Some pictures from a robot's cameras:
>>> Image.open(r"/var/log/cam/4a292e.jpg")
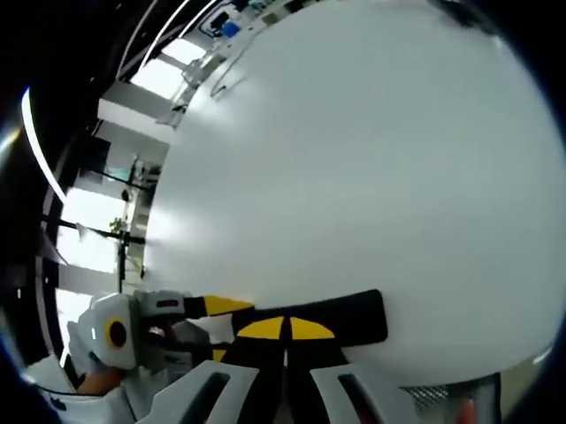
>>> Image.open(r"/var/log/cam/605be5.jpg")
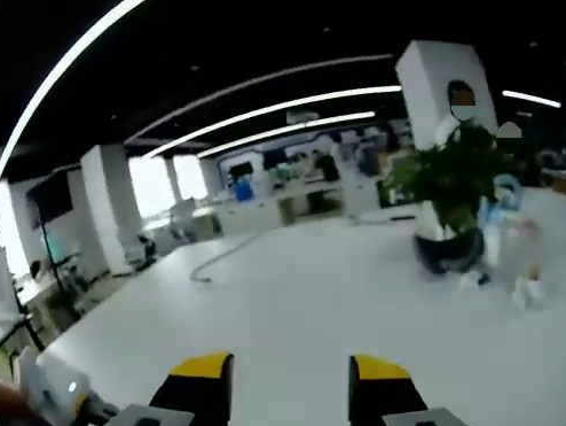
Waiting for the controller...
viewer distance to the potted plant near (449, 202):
45.6 centimetres
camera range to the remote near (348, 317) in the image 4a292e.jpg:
10.8 centimetres
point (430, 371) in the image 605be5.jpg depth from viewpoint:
21.9 centimetres
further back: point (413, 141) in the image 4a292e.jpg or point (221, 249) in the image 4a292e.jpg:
Point (221, 249) in the image 4a292e.jpg
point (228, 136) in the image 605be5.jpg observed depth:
563.0 centimetres
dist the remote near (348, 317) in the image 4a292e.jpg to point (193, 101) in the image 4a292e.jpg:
111.6 centimetres
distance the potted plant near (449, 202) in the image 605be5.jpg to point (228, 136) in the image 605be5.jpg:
574.7 centimetres
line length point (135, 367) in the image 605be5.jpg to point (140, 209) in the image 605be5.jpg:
520.6 centimetres
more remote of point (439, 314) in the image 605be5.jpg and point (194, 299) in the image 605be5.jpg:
Point (194, 299) in the image 605be5.jpg
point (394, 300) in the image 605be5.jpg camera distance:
40.5 centimetres
